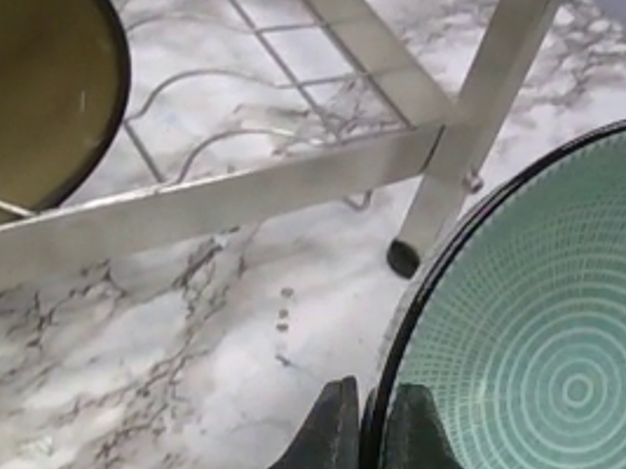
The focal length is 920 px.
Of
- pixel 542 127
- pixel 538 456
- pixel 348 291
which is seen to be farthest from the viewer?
pixel 542 127

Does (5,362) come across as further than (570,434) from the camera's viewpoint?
Yes

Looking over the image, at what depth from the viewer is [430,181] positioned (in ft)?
1.289

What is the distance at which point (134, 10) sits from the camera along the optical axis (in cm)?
49.9

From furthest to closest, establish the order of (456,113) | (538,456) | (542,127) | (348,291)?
(542,127)
(348,291)
(456,113)
(538,456)

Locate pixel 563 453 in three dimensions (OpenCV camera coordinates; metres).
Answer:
(0.045, 0.039, 0.158)

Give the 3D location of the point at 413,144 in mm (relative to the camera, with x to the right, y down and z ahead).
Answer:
(42, -36, 375)

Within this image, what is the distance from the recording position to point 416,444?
0.370 feet

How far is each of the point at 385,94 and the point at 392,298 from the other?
9.3 cm

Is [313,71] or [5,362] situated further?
[313,71]

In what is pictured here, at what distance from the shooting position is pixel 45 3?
0.953ft

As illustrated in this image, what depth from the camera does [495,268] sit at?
14.3 centimetres

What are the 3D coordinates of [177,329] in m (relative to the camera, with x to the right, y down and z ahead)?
(-0.053, 0.038, 0.370)

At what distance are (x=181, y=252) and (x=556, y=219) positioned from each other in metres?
0.269

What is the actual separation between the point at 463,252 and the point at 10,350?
0.251 meters

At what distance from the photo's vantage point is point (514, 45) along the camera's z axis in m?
0.332

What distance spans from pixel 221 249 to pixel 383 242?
0.254ft

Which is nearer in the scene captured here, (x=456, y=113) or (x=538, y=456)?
(x=538, y=456)

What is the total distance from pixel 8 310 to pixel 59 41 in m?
0.110

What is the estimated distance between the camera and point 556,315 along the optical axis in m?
0.154

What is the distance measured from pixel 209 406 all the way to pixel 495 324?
0.718 ft

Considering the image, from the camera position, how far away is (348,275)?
41.2 centimetres

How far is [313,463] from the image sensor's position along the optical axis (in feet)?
0.354
